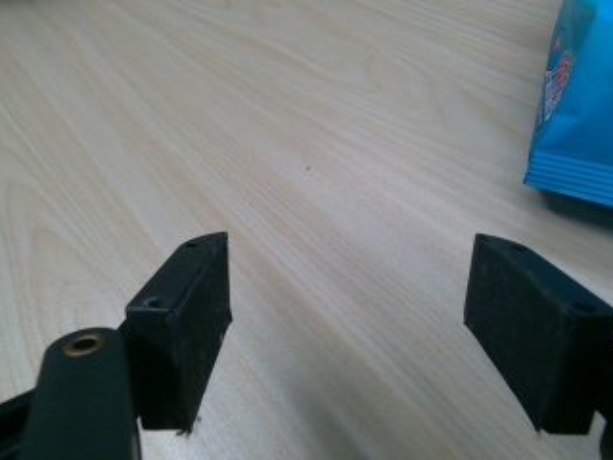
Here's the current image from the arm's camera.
Out of pixel column 251, row 286 and pixel column 71, row 58, closest to the camera is pixel column 251, row 286.
Between pixel column 326, row 424 and pixel column 257, row 112, the one closer to the camera is pixel column 326, row 424.
Measured from the camera, pixel column 587, row 322 is 6.4 centimetres away.
Looking at pixel column 384, row 332 and pixel column 288, row 25, the one further back is pixel column 288, row 25.
